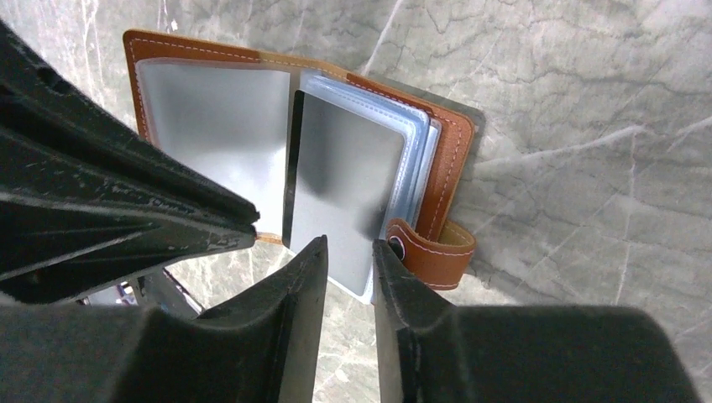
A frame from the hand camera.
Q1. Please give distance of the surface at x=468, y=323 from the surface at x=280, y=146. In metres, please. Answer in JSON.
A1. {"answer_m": 0.152}

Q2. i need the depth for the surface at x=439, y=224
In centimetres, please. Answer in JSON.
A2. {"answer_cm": 13.7}

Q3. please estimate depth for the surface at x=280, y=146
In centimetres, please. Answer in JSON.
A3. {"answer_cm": 17.2}

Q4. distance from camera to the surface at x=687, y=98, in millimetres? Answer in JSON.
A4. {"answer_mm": 89}

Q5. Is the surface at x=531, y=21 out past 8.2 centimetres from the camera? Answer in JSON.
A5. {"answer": true}

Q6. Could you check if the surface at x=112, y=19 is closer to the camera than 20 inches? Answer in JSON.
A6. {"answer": true}

